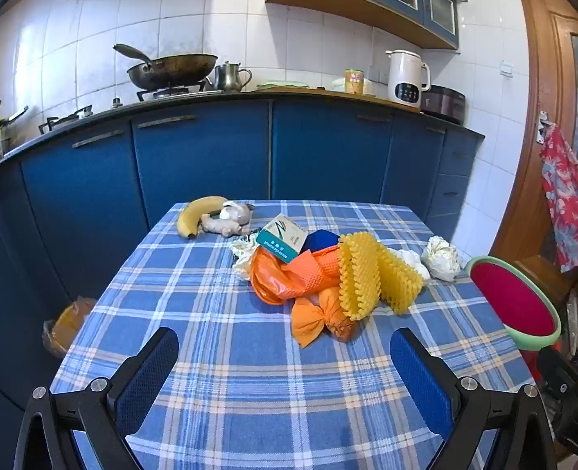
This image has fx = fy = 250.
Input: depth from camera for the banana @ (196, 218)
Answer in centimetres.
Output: 42.7 cm
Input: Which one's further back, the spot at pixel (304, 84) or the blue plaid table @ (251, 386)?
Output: the spot at pixel (304, 84)
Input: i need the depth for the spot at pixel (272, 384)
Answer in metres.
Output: 0.192 m
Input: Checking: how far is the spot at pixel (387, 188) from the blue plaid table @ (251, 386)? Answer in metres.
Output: 0.946 m
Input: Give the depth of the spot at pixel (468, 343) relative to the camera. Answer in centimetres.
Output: 22.1 cm
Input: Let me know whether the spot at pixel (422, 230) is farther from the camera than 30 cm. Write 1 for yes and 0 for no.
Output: 1
